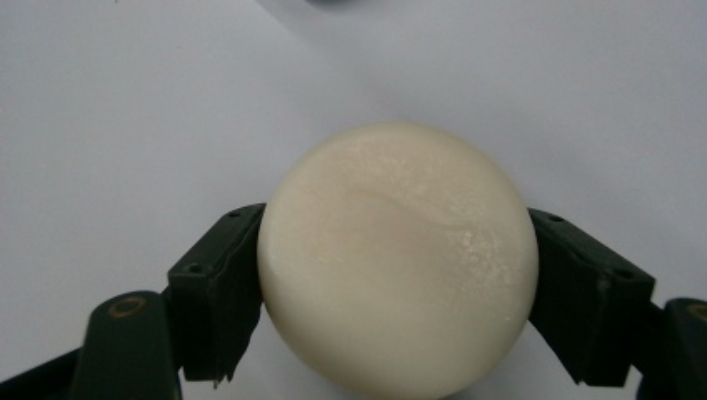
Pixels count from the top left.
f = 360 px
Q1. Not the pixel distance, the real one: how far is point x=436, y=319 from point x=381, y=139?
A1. 4 cm.

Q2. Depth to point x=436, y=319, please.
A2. 7 cm.

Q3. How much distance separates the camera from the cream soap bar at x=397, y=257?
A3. 7 cm.

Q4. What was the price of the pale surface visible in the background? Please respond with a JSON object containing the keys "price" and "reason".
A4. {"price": null, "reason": "The price cannot be determined from the photo."}

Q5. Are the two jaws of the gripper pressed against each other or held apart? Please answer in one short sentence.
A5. The two jaws are held apart.

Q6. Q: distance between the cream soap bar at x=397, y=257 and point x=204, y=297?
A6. 4 cm.

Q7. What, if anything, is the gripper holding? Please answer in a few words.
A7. A round, cream-white object resembling soap

